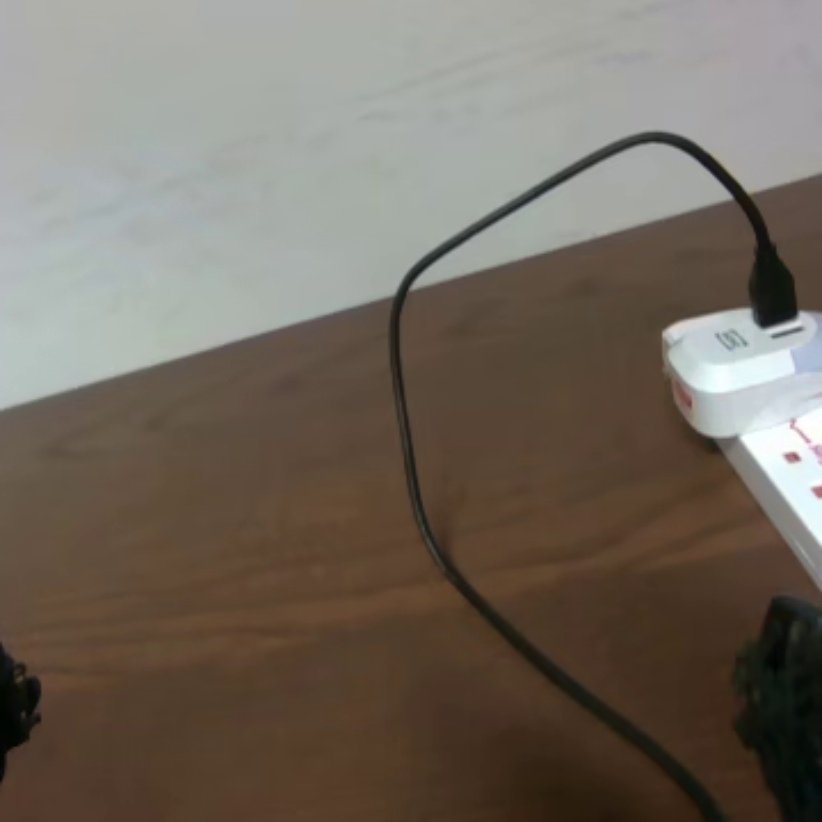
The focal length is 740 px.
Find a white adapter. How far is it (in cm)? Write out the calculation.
Location: (752, 375)
Edges: (747, 310), (775, 423)
Size in pixels = √((775 − 747)² + (423 − 310)²) = 116 px
Physical size ≈ 5.1 cm
Depth = focal length × physical size / size in pixels = 740 × 5.1 / 116 = 32.5 cm
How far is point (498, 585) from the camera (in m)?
0.319
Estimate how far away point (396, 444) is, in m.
0.432
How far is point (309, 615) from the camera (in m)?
0.341
